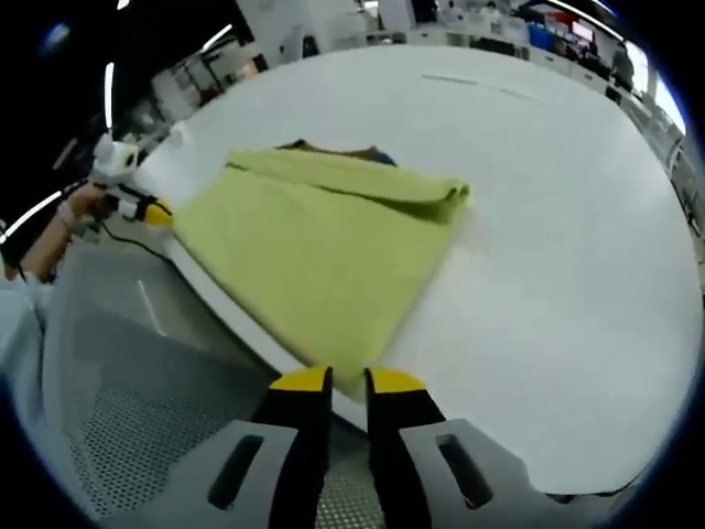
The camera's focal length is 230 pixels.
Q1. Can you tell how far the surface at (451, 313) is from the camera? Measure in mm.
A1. 139

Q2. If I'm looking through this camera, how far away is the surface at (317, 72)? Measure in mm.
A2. 602

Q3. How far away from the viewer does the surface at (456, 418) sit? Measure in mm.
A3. 105

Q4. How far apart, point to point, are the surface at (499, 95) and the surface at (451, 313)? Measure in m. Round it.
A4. 0.43

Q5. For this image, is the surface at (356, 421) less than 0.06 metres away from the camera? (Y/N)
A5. N

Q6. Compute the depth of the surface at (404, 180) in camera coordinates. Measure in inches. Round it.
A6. 7

